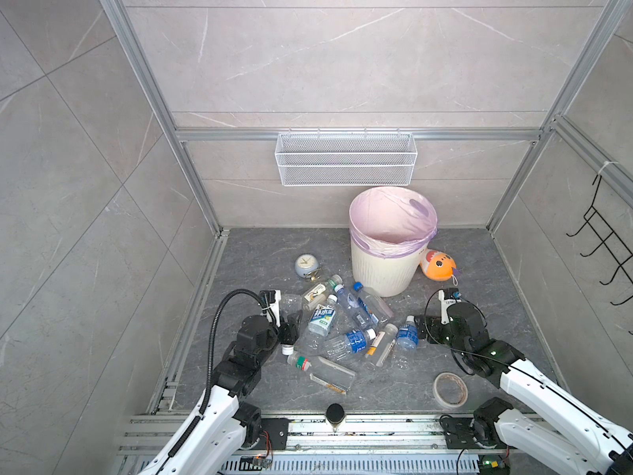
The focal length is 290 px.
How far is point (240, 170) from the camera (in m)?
1.052
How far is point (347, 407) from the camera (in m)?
0.797
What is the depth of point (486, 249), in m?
1.160
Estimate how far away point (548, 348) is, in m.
0.957
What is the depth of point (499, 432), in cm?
63.0
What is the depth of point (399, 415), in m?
0.789
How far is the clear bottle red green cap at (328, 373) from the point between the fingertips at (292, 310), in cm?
22.3
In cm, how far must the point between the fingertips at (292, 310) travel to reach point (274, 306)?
10.5
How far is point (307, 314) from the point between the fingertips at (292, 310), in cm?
16.4
